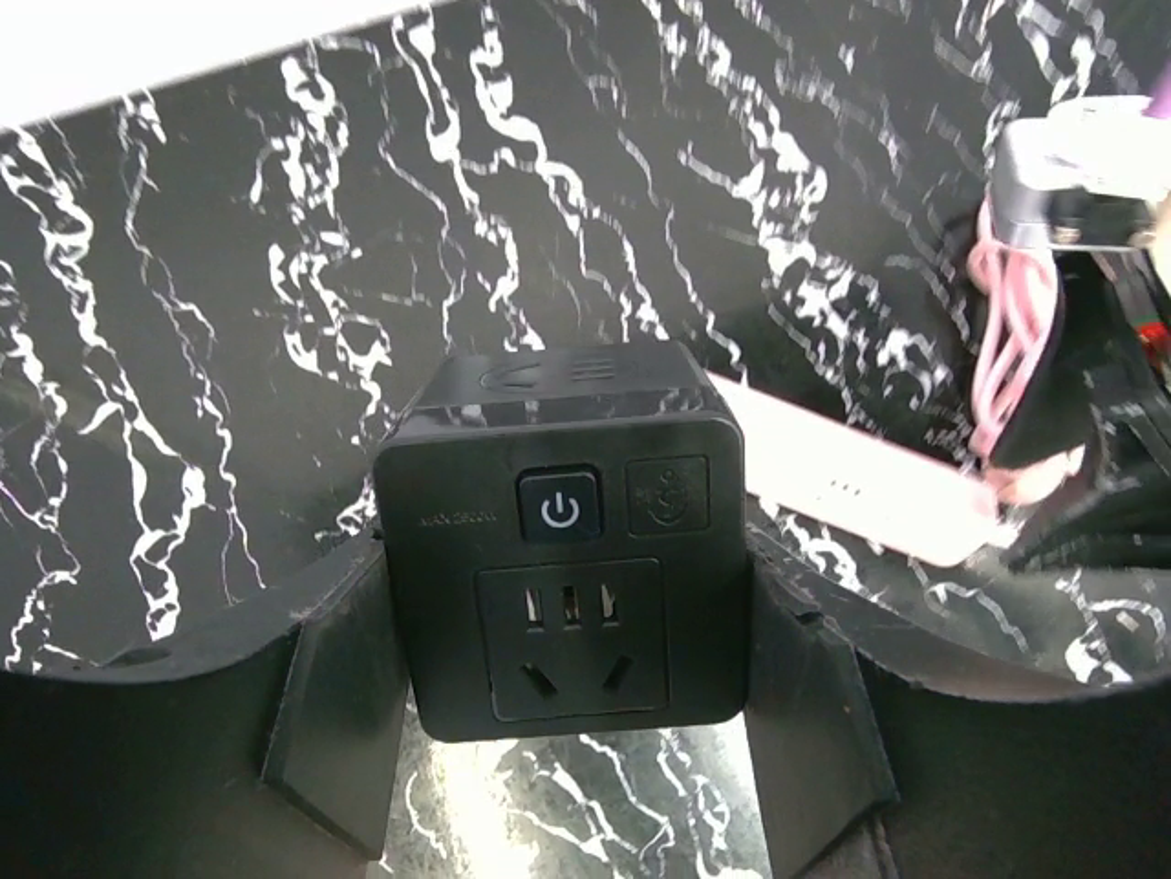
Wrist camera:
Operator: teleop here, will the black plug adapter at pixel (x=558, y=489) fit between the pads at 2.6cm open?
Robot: nope
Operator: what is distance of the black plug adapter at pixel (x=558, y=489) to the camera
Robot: around 11.4cm
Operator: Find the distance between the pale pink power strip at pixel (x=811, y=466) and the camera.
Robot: around 35.6cm
